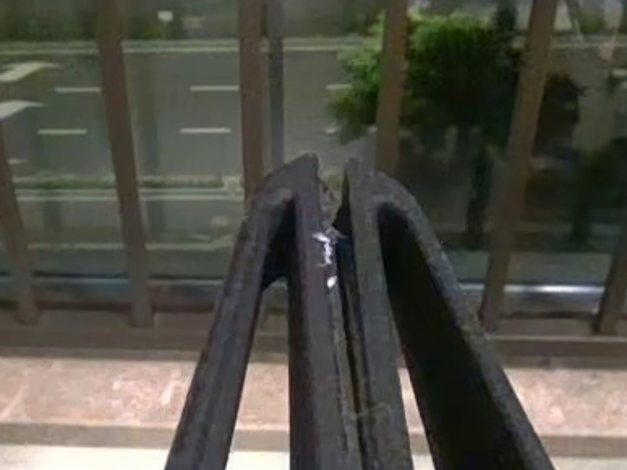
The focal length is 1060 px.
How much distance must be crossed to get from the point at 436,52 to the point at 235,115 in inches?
7.70

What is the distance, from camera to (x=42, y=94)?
993mm

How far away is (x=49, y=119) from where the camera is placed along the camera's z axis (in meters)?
1.014

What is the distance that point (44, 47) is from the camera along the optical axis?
0.959m

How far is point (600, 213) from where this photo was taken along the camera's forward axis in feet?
3.590

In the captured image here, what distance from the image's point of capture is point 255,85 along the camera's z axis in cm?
97.1

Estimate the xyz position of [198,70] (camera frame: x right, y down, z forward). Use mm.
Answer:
(-107, -153, 972)

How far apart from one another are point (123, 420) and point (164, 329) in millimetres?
107

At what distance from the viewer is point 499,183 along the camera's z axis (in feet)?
3.454

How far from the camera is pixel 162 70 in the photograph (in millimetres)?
973

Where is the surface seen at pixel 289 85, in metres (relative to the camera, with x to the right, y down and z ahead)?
(-0.023, -0.141, 0.984)

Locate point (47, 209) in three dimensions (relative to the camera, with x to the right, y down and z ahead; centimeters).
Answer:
(-27.9, -2.8, 109.3)

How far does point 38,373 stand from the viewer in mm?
1152

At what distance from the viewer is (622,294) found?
1.135 m
